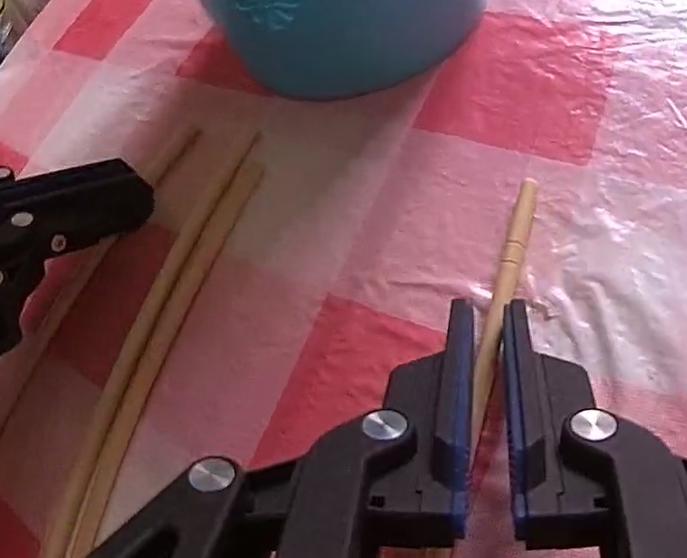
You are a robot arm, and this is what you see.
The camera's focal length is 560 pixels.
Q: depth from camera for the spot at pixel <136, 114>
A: In camera coordinates, the spot at pixel <136, 114> has a depth of 20.7 centimeters.
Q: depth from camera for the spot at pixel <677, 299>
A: In camera coordinates, the spot at pixel <677, 299> has a depth of 11.7 centimeters.
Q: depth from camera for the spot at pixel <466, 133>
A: In camera coordinates, the spot at pixel <466, 133> has a depth of 15.6 centimeters.
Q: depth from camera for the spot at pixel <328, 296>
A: In camera coordinates, the spot at pixel <328, 296> has a depth of 14.9 centimeters.
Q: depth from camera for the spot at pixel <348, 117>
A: In camera coordinates, the spot at pixel <348, 117> has a depth of 17.3 centimeters.
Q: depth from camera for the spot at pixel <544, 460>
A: In camera coordinates, the spot at pixel <544, 460> has a depth of 7.7 centimeters.
